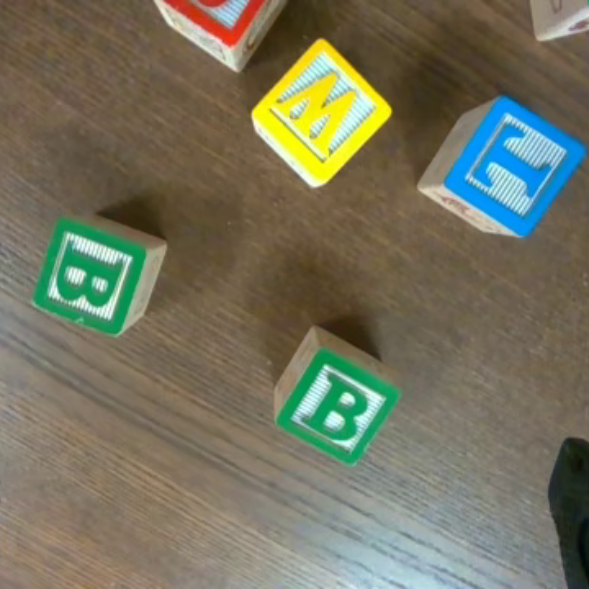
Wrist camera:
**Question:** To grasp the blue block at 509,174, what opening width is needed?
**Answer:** 3.0 cm

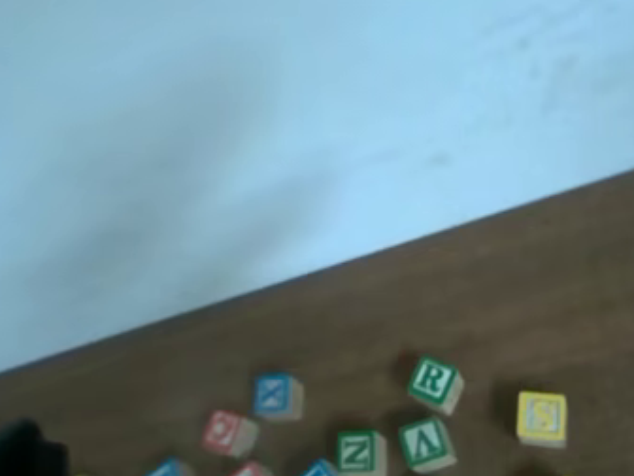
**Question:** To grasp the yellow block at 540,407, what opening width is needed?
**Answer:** 3.2 cm

